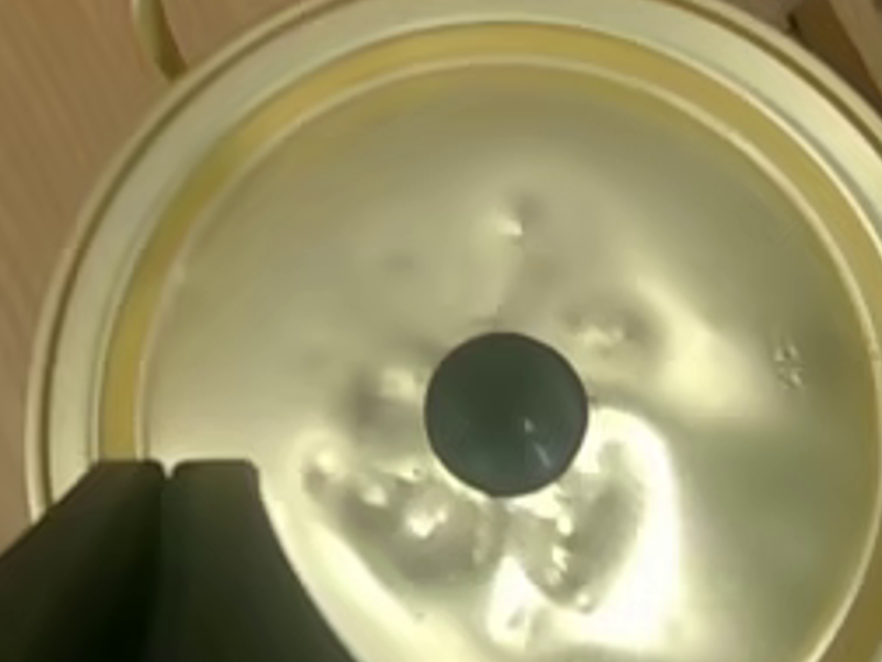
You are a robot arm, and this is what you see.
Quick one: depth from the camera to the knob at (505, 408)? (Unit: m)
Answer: around 0.215 m
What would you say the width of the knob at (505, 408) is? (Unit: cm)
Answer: around 2.6 cm
